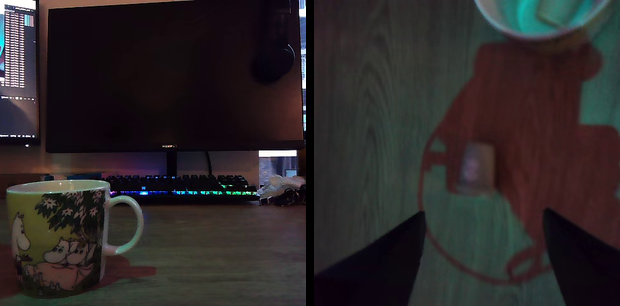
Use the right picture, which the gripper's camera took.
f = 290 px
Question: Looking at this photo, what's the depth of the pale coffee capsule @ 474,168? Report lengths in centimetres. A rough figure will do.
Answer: roughly 24 cm

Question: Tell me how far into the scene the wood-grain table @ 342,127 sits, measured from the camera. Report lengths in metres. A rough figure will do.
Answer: roughly 0.33 m

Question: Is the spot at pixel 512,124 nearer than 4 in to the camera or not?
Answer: no

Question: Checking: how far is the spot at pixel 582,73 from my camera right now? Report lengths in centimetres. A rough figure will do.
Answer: roughly 22 cm

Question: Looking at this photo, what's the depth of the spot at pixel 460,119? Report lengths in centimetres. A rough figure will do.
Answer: roughly 27 cm

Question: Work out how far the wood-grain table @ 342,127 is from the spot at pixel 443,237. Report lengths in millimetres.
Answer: roughly 167 mm

